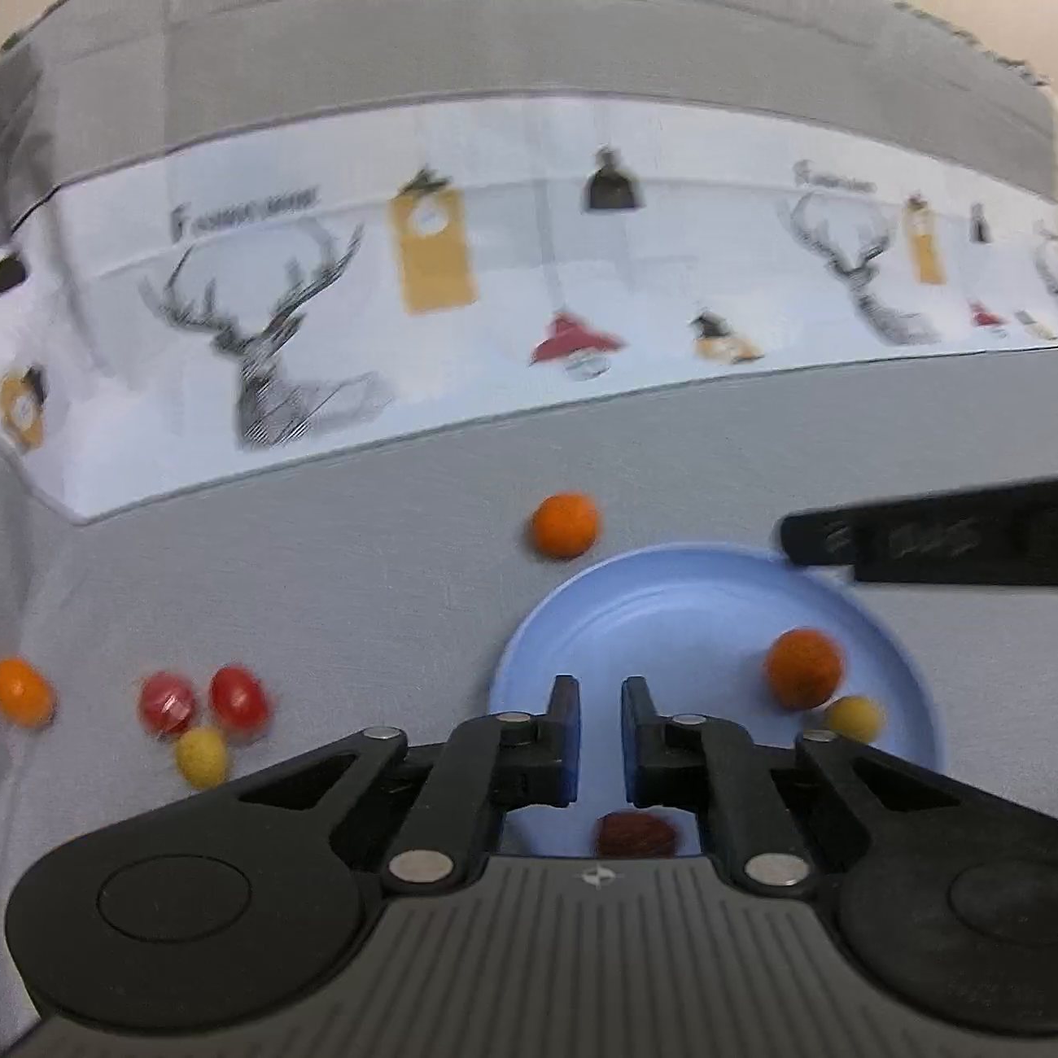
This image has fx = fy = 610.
**If the blue plate at 691,618 were pushed directly away from the centre of the photo, which way would it move in the image, right or left?**
right

**Suppose the small yellow fruit at 203,751 stays put and the small orange fruit at 564,523 gets nudged toward it. Seen from the camera, does the small orange fruit at 564,523 slide left or right?**
left

**Treating the image as a 2D array with row 0 at the bottom, is the small orange fruit at 564,523 in a higher-numbered row than the small yellow fruit at 203,751?**
yes

**If columns are counted from the image's left edge, is the small orange fruit at 564,523's column number minus the small yellow fruit at 203,751's positive or negative?**
positive

**Does the small orange fruit at 564,523 fail to be nearer the camera than the small yellow fruit at 203,751?**
yes

